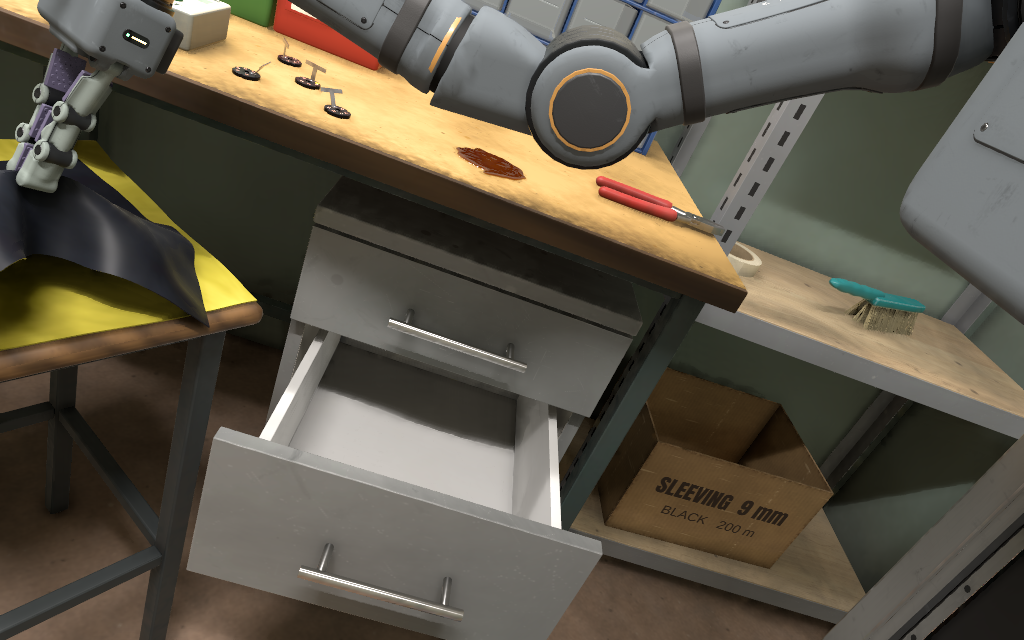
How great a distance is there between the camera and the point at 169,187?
136.8cm

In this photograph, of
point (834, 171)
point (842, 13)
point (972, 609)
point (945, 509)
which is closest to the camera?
point (842, 13)

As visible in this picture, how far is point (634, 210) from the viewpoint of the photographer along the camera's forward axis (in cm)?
81.2

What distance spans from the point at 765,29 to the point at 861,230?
1072 mm

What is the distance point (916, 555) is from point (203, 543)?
661mm

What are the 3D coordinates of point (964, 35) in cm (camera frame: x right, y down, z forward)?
(28.5, -17.9, 42.1)

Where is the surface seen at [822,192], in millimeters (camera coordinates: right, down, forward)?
(618, -254, 1330)

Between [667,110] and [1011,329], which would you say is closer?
[667,110]

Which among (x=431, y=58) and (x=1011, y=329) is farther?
(x=1011, y=329)

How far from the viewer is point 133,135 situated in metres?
1.317

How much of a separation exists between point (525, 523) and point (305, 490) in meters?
0.220

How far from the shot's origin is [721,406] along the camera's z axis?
1.520 metres

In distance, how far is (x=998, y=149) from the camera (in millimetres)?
336

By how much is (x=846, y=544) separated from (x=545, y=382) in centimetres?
119.4

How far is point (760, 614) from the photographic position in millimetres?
1417

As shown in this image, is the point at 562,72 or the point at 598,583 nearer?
the point at 562,72

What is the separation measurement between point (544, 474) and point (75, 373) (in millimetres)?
655

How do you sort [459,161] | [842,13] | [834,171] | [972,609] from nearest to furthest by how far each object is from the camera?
[842,13], [972,609], [459,161], [834,171]

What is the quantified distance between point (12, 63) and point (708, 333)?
1492 millimetres

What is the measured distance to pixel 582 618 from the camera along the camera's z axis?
123.7 cm

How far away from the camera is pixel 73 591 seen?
736mm

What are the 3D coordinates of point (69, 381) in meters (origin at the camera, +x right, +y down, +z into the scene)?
(-0.606, 0.084, 0.914)

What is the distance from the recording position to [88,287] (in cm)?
58.5
